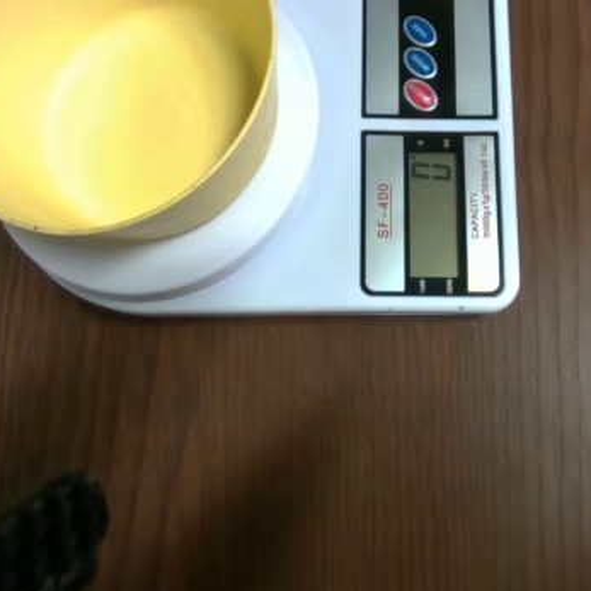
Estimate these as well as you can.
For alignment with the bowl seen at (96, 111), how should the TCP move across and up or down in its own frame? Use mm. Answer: Aligning the claw with the bowl seen at (96, 111) in the tool frame takes 106 millimetres left and 46 millimetres up.
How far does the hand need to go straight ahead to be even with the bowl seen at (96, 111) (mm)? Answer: The approach depth from the fingertips to the bowl seen at (96, 111) is about 158 millimetres.
